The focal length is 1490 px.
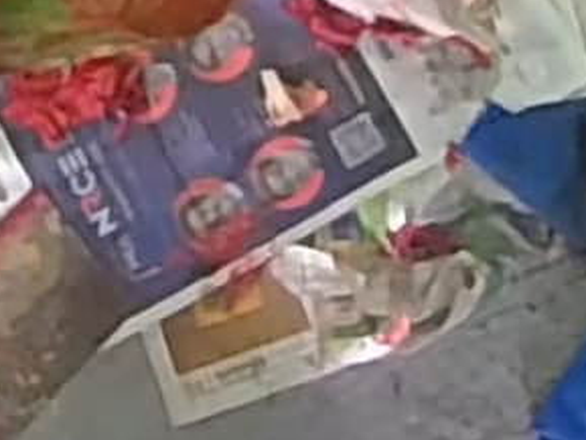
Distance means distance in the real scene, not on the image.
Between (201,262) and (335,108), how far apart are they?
0.124 meters

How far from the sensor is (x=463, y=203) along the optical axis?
2.968 ft

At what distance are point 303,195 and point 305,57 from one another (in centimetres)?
8.4

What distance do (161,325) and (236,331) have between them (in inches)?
1.76

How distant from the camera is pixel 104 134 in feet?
2.999

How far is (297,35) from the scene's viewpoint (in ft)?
2.985

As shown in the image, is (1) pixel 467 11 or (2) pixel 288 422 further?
(2) pixel 288 422

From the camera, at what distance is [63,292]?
2.981ft

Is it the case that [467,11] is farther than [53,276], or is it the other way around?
[53,276]

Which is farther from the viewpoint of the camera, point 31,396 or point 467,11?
point 31,396

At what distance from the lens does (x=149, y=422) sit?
0.898 metres

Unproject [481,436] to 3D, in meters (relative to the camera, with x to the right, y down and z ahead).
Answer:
(0.114, 0.131, 0.894)

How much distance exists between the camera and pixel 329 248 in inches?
35.22

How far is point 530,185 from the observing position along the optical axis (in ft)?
2.907

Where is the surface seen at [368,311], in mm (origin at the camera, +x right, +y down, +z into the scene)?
(45, 55, 896)

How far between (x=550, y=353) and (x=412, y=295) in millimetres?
93

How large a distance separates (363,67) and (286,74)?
4.7 centimetres

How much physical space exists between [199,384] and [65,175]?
5.87 inches

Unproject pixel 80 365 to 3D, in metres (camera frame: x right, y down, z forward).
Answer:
(-0.125, 0.087, 0.905)

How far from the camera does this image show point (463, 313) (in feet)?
2.929

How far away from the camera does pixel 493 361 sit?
89.8 cm
